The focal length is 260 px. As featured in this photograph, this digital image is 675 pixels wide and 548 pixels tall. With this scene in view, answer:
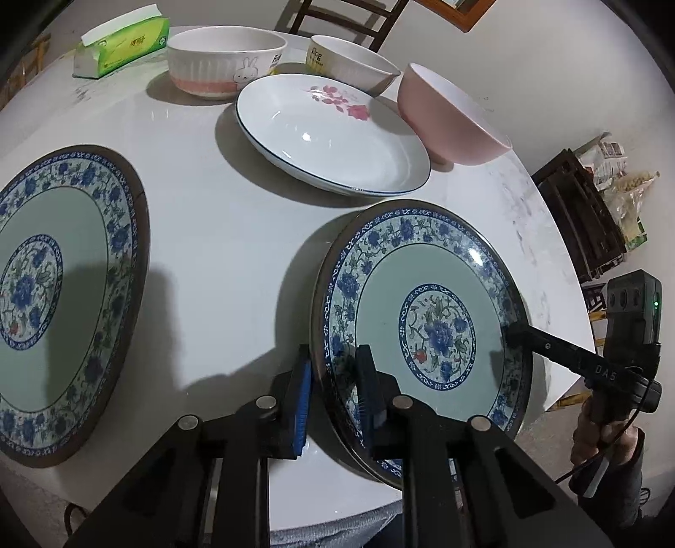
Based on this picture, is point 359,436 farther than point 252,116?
No

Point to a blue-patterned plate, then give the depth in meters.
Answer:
[426, 312], 0.164 meters

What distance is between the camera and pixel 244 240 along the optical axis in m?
0.141

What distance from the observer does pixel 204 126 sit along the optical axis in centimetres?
16.2

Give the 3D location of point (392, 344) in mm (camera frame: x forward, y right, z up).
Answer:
(145, 32, -33)

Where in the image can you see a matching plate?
(63, 295)

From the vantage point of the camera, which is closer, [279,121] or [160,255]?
[160,255]

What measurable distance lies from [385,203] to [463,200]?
0.157 meters

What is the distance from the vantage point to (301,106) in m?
0.207

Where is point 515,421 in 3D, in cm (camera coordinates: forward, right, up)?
(14.3, 13.6, -10.3)

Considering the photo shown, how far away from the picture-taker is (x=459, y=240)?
0.628 feet

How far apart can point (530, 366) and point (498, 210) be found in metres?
0.230

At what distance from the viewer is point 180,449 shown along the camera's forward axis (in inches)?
2.09

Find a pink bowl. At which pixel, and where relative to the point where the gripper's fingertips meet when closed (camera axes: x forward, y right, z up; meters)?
(452, 122), offset (0.059, 0.108, 0.187)

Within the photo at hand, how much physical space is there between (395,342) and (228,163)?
16.3 centimetres

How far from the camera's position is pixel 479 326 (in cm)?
18.0

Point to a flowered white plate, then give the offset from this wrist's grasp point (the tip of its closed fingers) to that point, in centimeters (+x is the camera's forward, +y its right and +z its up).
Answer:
[333, 139], offset (8.0, -0.2, 16.9)

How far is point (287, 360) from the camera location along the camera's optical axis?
0.411 ft

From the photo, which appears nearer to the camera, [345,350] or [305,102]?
[345,350]

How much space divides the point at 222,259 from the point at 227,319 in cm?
3.4

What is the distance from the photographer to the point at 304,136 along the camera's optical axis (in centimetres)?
19.8

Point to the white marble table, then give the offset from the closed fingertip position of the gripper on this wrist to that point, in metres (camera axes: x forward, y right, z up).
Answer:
[220,236], offset (0.005, -0.066, 0.063)
